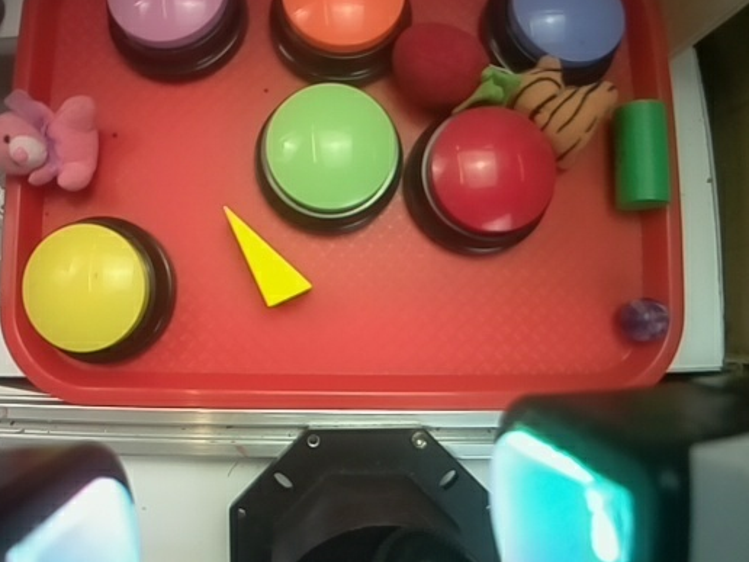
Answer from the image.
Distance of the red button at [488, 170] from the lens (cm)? 25.6 centimeters
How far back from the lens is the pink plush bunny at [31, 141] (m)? 0.249 meters
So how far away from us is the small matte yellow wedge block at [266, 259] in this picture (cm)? 26.1 centimeters
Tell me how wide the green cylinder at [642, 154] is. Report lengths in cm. 3.0 centimeters
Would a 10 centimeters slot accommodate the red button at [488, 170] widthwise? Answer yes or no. Yes
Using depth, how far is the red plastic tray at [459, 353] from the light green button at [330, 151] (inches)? 5.5 inches
